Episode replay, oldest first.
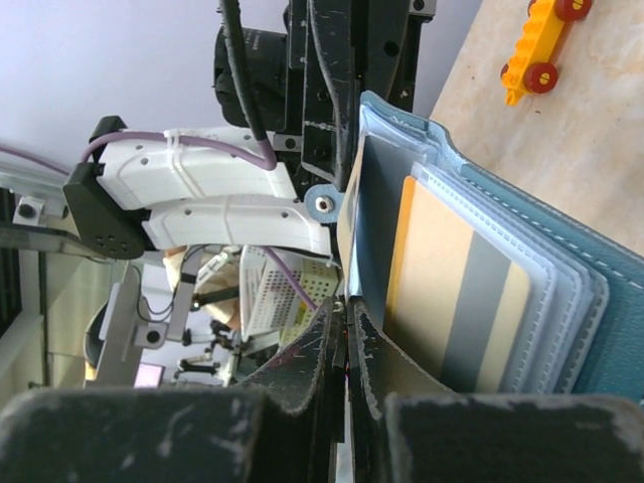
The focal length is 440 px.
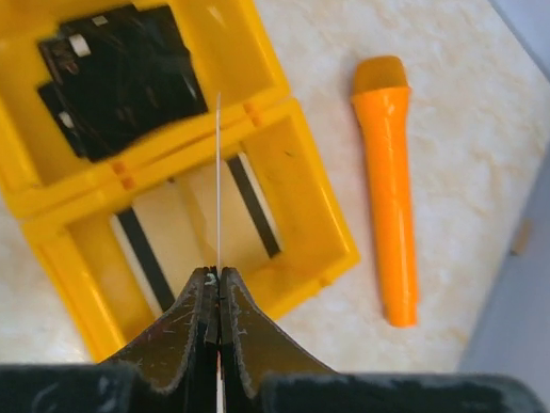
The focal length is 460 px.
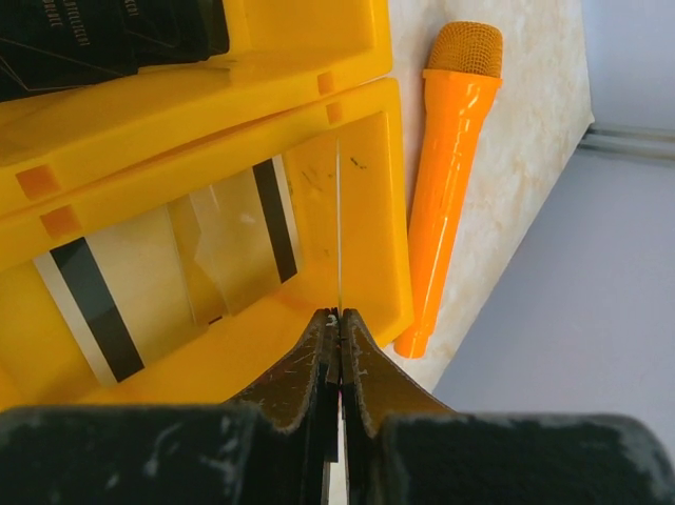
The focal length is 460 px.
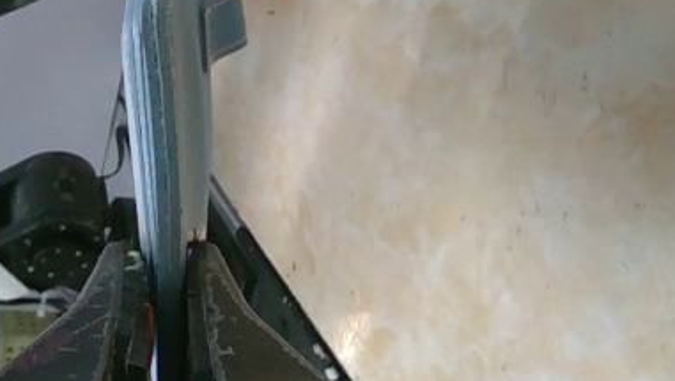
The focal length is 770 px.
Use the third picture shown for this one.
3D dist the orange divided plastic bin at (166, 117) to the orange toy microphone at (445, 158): 8.3 inches
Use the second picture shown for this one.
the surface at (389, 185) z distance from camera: 15.9 inches
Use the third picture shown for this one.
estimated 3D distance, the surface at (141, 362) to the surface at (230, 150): 5.0 inches
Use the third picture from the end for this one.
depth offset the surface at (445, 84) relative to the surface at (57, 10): 8.7 inches
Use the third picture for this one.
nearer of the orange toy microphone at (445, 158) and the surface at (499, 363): the orange toy microphone at (445, 158)
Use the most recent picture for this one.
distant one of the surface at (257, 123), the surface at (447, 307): the surface at (257, 123)
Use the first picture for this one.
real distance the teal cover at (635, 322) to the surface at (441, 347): 2.0 inches
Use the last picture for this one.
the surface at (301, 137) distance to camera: 17.7 inches
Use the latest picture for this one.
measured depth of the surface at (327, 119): 16.8 inches
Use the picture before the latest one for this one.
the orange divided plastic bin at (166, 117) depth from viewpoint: 4.7 inches
